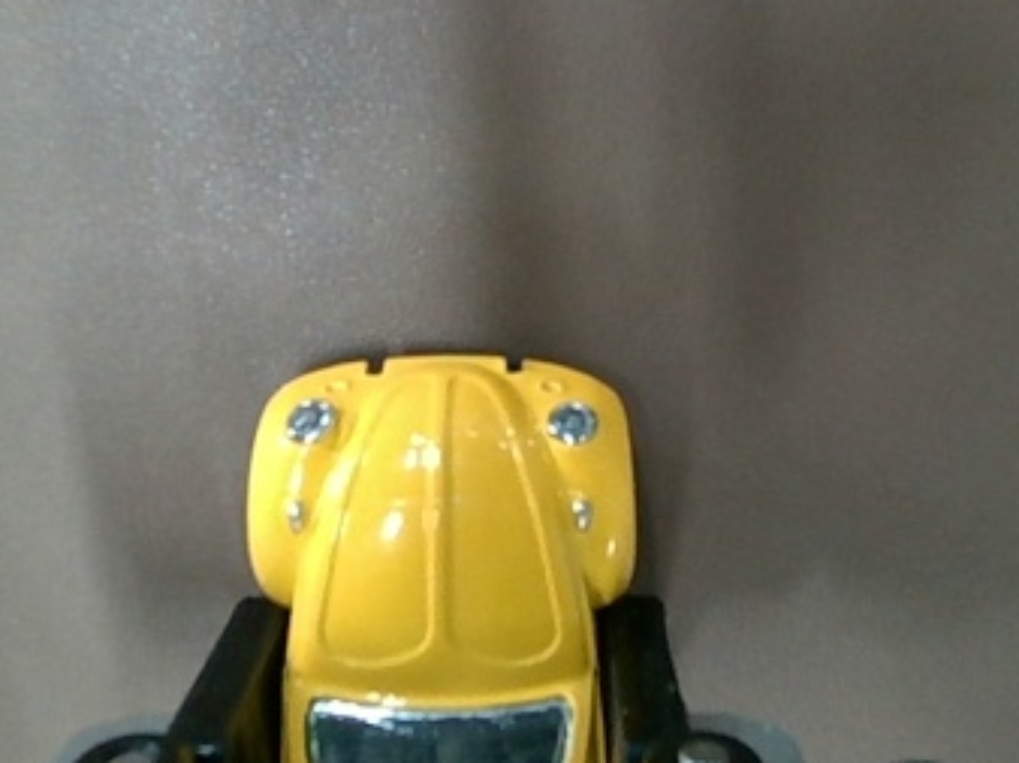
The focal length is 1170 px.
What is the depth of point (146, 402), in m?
0.15
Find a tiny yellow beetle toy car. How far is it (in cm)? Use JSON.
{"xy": [444, 695], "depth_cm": 12.5}
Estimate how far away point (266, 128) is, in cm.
14.8
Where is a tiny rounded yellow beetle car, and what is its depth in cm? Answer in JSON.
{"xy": [438, 499], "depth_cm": 13.0}
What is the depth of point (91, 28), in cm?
14.6
